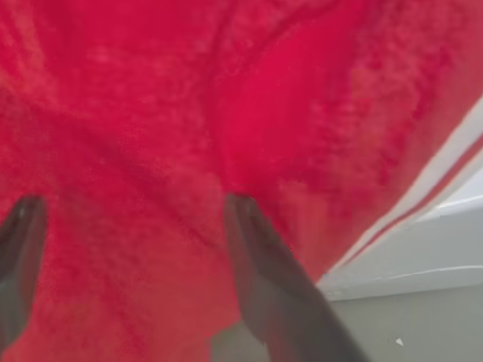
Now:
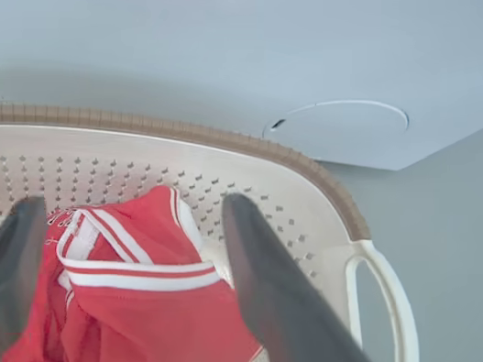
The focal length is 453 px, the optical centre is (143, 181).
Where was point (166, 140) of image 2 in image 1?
out of view
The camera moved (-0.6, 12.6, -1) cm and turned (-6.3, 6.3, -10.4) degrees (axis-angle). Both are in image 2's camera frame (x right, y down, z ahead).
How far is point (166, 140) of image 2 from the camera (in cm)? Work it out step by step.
Same point in image 1: out of view, so can't triangulate
Estimated depth ~ 29.5 cm
